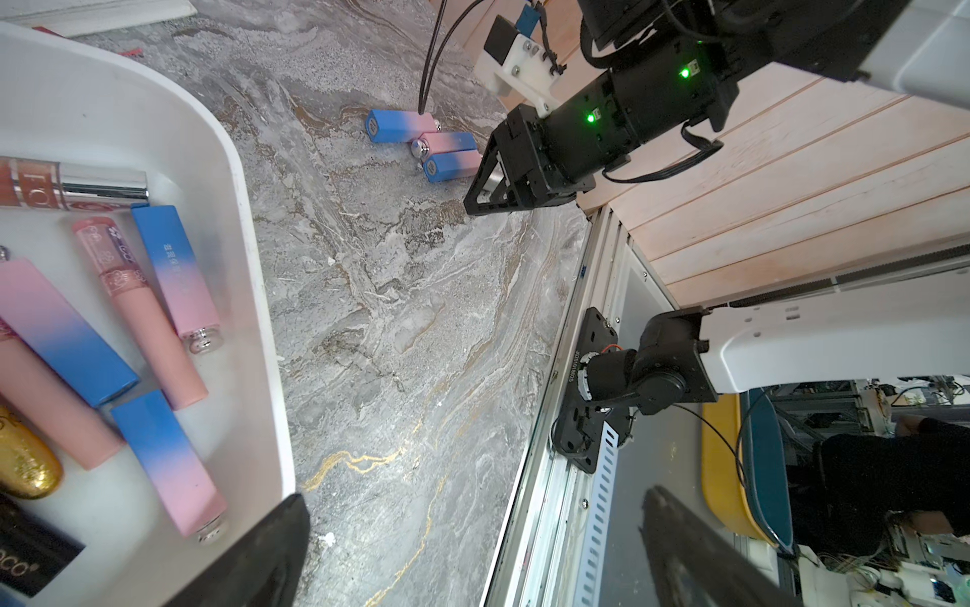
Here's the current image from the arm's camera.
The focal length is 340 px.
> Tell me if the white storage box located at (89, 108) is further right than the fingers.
nope
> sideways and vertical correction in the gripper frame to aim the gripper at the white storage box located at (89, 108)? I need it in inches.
left: 7.5 in, up: 3.8 in
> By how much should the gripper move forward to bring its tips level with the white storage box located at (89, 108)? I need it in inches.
5.1 in
